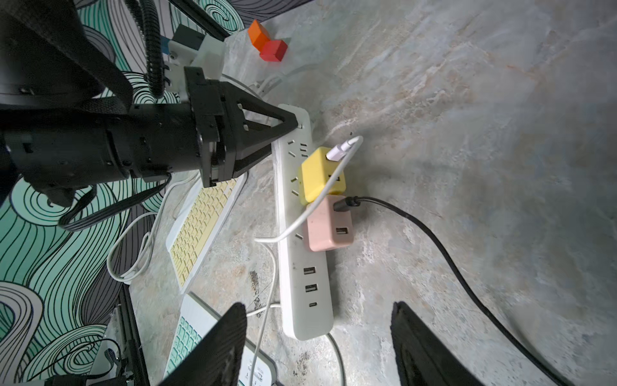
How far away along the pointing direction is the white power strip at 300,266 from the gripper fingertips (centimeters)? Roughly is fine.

8

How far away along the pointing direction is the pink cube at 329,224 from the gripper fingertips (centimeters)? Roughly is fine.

9

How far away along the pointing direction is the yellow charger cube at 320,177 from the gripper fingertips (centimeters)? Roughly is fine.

11

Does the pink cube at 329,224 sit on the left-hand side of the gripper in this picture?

Nope

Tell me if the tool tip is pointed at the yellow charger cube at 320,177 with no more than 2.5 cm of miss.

Yep

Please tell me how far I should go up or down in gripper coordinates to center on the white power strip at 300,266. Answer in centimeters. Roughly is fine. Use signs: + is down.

5

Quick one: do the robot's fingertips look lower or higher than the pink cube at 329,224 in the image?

Lower

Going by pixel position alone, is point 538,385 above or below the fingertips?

Below

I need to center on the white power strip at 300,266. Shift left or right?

left

